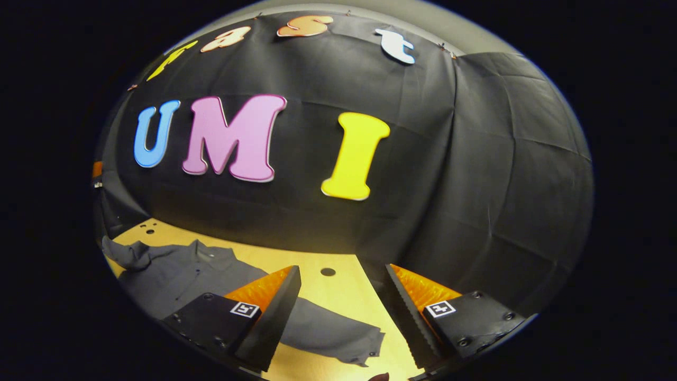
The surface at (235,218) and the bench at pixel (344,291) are forty-six centimetres apart.
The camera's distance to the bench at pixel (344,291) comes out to forty-three centimetres.
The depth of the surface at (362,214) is sixty centimetres.
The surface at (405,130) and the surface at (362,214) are thirty-seven centimetres apart.
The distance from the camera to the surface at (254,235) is fifty-seven centimetres.
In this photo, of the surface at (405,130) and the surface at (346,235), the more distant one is the surface at (346,235).
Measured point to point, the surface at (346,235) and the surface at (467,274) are fifty centimetres apart.
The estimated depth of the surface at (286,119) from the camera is forty-three centimetres.
